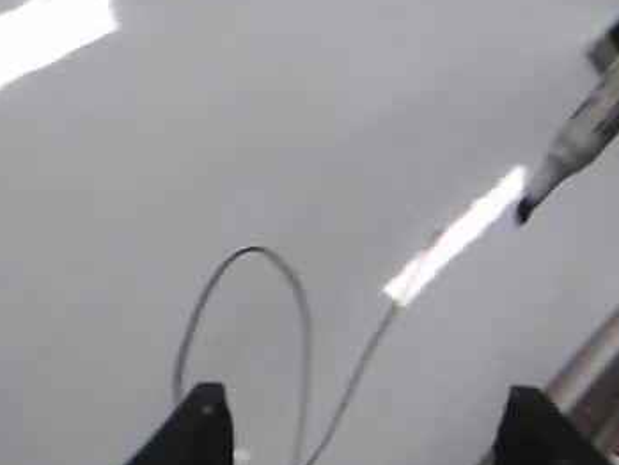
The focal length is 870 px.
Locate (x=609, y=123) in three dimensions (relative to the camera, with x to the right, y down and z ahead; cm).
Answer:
(9.1, -3.3, 26.0)

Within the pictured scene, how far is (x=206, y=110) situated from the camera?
0.465 metres

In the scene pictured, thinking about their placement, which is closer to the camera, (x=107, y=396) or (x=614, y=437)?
(x=107, y=396)

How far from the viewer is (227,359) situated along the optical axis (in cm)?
41.9

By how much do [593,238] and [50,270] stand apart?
327mm

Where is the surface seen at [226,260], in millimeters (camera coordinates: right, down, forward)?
(-41, 13, 437)

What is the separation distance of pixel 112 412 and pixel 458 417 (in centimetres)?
17.6

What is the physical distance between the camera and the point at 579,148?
0.857ft

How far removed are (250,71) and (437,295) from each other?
161mm

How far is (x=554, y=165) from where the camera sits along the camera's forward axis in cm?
27.1

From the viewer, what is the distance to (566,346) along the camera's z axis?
502 millimetres

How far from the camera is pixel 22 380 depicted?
38.0cm

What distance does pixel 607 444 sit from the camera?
638 millimetres

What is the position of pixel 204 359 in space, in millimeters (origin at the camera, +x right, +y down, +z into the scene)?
(-48, 59, 414)

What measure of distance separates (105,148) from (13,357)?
11.1cm

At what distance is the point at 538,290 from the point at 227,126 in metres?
0.204

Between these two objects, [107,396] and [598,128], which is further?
[107,396]

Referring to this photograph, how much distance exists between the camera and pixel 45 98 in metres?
0.432

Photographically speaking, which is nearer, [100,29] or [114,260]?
[114,260]

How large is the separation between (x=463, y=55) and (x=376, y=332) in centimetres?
20.6

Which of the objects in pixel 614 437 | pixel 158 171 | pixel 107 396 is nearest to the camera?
pixel 107 396

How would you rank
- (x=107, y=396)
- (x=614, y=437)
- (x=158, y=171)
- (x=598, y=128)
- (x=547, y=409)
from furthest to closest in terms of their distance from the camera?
(x=614, y=437) → (x=158, y=171) → (x=107, y=396) → (x=598, y=128) → (x=547, y=409)

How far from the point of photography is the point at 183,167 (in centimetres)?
44.7
